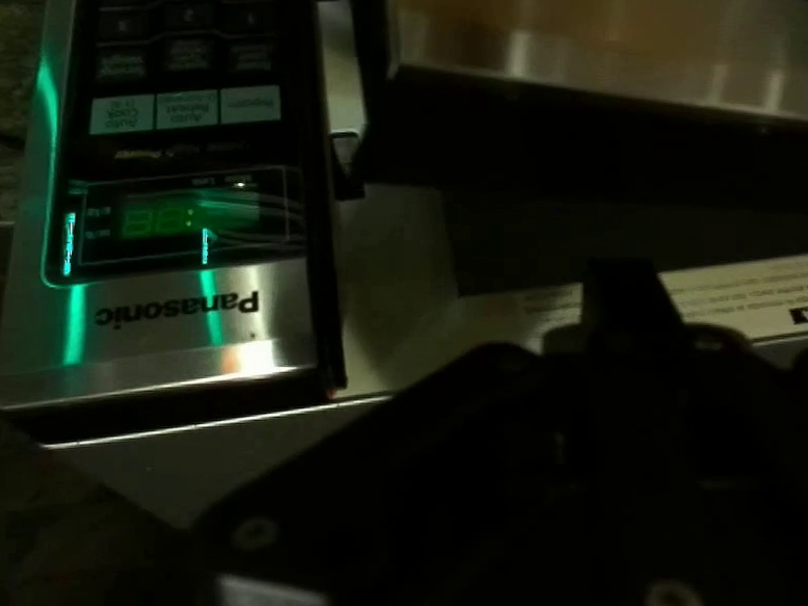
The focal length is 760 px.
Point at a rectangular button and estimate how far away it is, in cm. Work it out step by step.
Pixel: (122, 113)
Edges: (91, 117), (152, 112)
Apparent span = √((152 − 91)² + (117 − 112)²) = 61 px
Physical span ≈ 2.0 cm
Distance from the camera = focal length × physical span / apparent span = 760 × 2.0 / 61 = 24.9 cm
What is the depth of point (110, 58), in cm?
26.7
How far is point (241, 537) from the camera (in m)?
0.084
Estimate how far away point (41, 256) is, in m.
0.227
